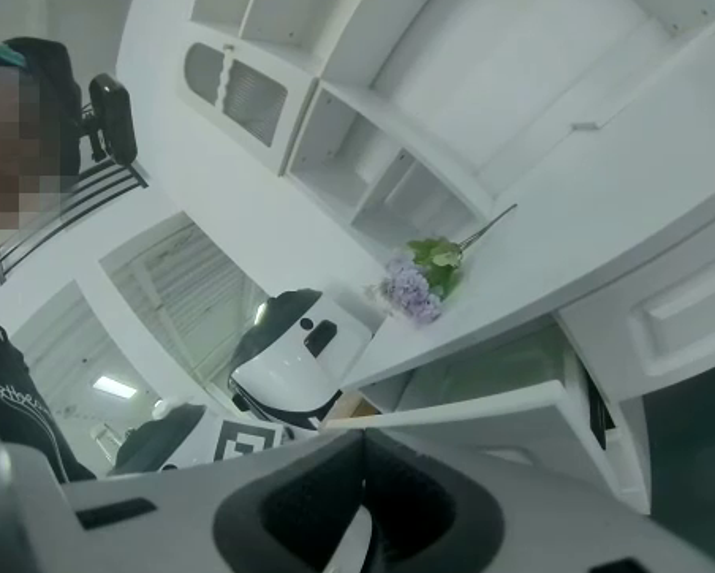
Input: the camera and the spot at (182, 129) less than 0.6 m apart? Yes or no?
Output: No.
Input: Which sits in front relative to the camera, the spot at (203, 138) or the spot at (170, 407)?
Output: spot at (170, 407)
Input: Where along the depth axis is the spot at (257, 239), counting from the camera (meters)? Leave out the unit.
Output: 1.44
